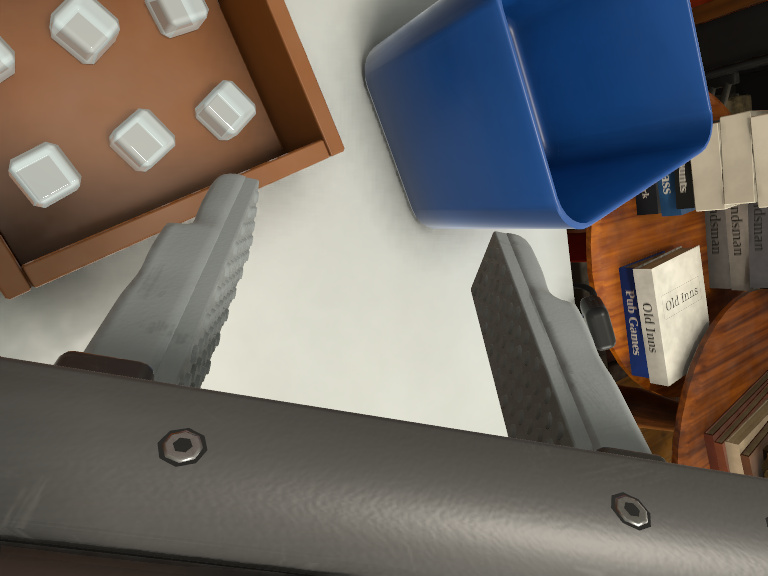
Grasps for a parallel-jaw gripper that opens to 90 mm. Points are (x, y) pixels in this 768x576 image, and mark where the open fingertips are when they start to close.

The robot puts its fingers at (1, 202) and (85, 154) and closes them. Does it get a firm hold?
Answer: Yes

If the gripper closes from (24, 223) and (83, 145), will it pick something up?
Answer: Yes

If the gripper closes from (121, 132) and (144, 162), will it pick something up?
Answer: No

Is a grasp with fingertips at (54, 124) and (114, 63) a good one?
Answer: No

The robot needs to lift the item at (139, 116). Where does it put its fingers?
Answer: [[104, 110], [174, 173]]

